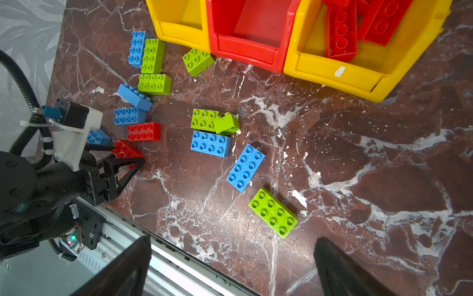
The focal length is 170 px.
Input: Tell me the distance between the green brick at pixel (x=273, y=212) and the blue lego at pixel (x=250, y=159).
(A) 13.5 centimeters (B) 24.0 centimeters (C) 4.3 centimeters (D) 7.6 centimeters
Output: D
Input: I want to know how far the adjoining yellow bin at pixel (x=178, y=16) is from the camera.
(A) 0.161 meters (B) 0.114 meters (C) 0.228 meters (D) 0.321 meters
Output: D
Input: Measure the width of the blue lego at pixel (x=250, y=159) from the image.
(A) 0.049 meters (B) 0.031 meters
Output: B
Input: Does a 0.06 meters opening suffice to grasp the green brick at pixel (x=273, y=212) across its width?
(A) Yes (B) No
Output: A
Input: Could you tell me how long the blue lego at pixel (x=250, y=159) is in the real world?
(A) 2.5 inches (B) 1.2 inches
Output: A
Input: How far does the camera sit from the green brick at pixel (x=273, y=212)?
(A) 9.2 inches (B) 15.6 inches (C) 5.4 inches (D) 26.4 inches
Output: A
